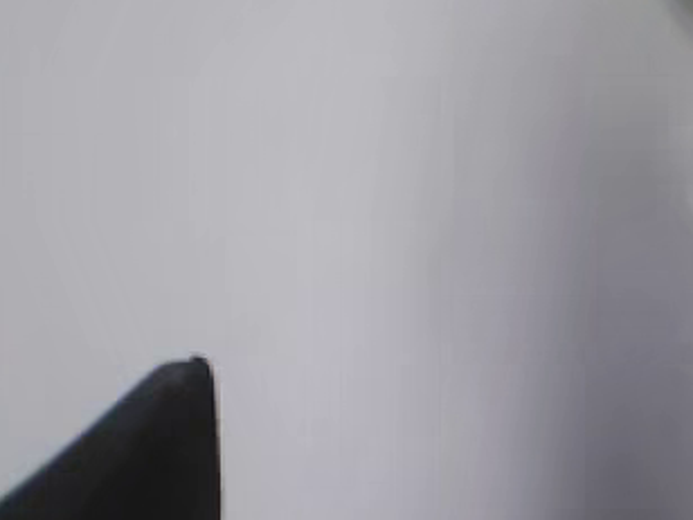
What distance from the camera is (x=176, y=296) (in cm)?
38.2

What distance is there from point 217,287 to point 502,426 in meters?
0.11

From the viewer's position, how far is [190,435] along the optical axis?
0.11m

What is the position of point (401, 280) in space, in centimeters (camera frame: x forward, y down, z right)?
(37.2, 0.7, 1.8)

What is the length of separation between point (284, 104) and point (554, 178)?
0.311 feet

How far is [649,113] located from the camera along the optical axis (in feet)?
1.18

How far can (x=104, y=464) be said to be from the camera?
3.84 inches

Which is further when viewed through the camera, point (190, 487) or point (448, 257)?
point (448, 257)

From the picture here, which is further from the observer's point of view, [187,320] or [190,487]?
[187,320]

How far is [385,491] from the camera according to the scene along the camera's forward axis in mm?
375

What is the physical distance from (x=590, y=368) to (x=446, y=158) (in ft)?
0.28

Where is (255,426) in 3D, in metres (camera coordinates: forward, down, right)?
(0.380, 0.055, -0.030)

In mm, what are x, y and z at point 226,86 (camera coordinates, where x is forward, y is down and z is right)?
(377, -59, -41)

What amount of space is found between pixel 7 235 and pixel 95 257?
3.1cm

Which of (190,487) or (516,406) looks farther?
(516,406)

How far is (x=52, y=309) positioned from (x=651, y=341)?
0.20 metres

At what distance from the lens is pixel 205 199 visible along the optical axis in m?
0.38

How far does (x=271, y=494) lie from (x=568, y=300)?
4.62 inches

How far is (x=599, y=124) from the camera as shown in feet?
1.19

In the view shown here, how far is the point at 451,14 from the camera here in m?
0.37

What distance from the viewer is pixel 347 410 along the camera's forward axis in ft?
1.23
